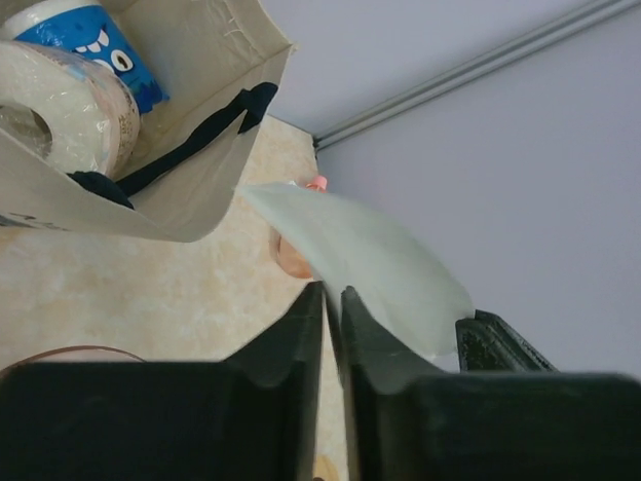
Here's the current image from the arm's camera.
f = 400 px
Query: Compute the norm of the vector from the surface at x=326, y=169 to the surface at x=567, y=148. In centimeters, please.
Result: ~46.3 centimeters
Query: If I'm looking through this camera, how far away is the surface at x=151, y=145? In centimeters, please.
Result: ~42.9 centimeters
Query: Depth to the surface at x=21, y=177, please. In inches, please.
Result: ~6.7 inches
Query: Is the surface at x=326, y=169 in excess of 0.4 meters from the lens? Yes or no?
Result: yes
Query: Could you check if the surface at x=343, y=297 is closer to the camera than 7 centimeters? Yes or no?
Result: no
